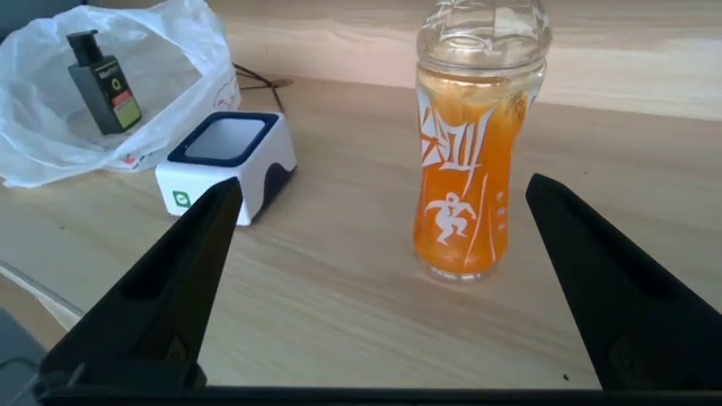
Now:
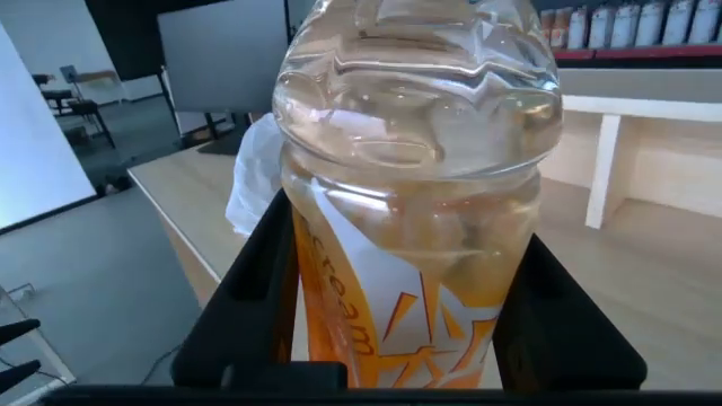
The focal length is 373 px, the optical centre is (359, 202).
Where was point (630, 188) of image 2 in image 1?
hidden
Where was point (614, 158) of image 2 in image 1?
hidden
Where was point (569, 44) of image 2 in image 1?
out of view
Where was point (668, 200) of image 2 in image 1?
hidden
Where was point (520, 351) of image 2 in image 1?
on the gripper
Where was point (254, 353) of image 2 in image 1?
on the gripper
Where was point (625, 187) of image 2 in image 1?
hidden
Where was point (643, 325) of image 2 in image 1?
hidden
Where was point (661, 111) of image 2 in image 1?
out of view
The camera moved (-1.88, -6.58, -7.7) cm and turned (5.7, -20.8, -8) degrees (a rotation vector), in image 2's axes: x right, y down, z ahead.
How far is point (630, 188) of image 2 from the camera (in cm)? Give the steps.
Match in image 1: hidden, so can't triangulate
Estimated depth: about 52.6 cm
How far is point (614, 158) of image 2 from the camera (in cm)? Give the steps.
Match in image 1: hidden, so can't triangulate
Estimated depth: about 45.4 cm
